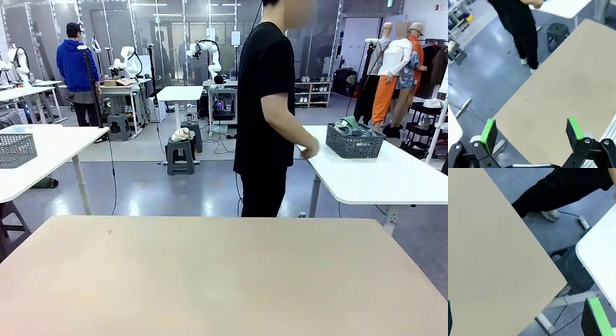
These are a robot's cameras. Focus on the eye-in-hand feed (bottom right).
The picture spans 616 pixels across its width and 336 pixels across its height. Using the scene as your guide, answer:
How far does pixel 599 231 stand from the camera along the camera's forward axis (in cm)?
104.9

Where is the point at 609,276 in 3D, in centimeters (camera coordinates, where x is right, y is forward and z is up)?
(33.8, 100.1, -11.0)

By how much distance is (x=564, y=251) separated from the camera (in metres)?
1.804

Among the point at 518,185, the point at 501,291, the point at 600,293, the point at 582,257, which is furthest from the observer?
the point at 518,185

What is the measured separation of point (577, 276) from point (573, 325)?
62.1 centimetres

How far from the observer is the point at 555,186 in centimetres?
127.4

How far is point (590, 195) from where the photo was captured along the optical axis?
2.504 metres

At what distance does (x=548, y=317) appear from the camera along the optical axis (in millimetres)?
1835

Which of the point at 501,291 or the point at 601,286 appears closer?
the point at 501,291

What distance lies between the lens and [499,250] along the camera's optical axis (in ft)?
2.517

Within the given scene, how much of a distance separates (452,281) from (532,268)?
277 mm

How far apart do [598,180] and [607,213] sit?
169mm

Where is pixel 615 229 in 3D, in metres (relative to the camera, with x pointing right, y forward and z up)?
(0.411, 1.112, 0.105)

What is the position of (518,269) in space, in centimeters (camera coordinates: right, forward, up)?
(-4.5, 78.1, -5.8)

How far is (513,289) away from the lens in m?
0.753

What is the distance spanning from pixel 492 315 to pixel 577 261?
3.158 feet

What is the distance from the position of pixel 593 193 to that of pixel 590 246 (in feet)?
5.634

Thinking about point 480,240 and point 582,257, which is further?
point 582,257

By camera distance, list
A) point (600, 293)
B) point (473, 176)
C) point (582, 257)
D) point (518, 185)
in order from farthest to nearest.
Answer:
point (518, 185), point (600, 293), point (582, 257), point (473, 176)

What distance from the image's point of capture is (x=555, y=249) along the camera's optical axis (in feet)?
6.696

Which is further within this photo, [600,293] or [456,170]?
[600,293]

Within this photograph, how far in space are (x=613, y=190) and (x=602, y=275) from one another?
2139mm

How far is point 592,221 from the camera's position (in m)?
2.388
